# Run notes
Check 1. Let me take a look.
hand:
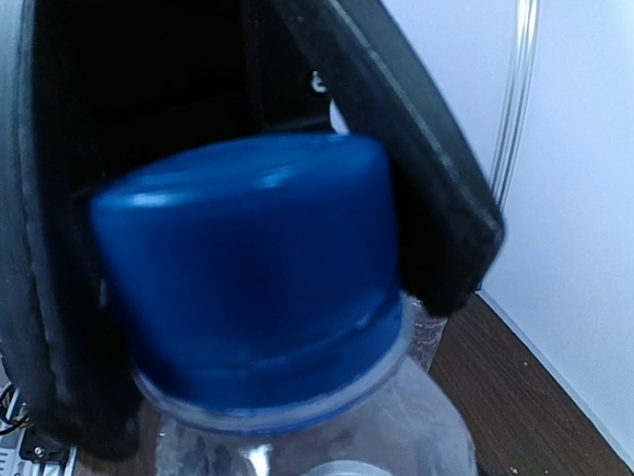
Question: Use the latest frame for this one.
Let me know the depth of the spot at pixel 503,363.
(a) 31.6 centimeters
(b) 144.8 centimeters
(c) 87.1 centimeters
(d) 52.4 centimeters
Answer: d

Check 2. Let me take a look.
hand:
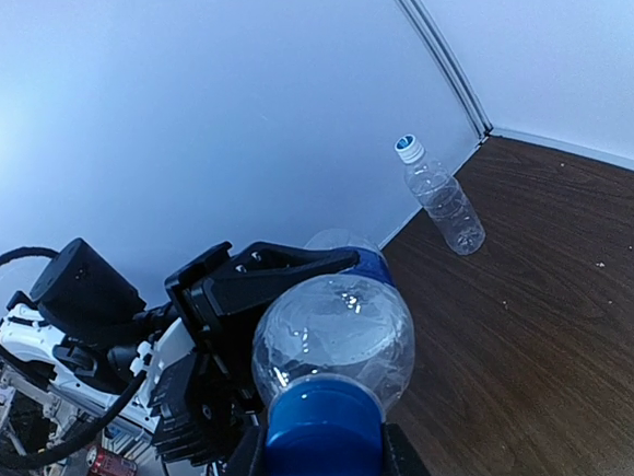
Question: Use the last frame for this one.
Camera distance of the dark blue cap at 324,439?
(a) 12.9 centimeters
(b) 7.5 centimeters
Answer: b

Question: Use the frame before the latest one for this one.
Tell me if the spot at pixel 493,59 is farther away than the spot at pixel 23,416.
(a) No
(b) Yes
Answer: b

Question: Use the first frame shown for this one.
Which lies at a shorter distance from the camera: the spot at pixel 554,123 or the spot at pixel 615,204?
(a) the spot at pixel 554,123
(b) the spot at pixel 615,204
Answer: b

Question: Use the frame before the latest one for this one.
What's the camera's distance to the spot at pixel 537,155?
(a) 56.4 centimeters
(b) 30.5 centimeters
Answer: a

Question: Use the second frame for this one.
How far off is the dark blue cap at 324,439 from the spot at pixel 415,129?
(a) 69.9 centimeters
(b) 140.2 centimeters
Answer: a

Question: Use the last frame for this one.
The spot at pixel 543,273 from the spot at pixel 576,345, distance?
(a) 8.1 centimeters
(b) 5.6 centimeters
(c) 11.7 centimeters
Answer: c

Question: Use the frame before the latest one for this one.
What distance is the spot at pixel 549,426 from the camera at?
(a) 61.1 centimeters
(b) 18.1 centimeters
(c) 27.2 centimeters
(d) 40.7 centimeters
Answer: d

